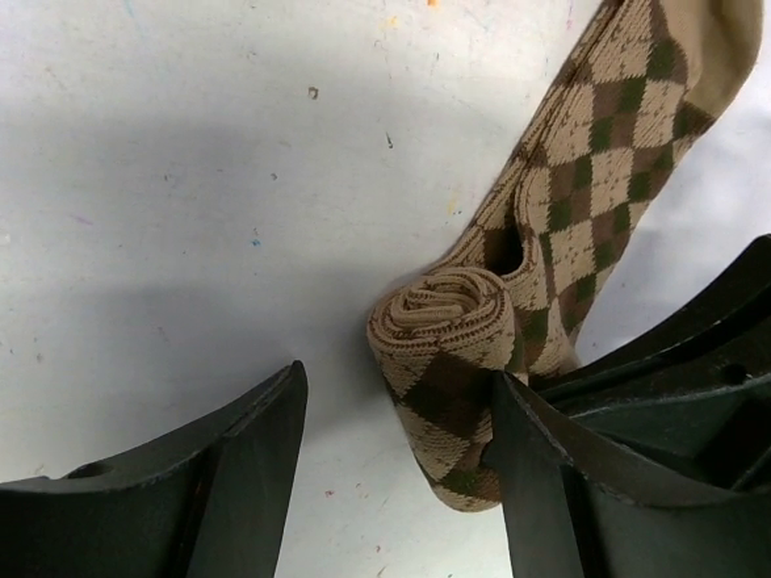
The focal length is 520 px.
Is the tan sock located on the left relative to the gripper in this image?
No.
how much further forward from the fingertips to the tan sock
In cm, please. Just the number.
10.7
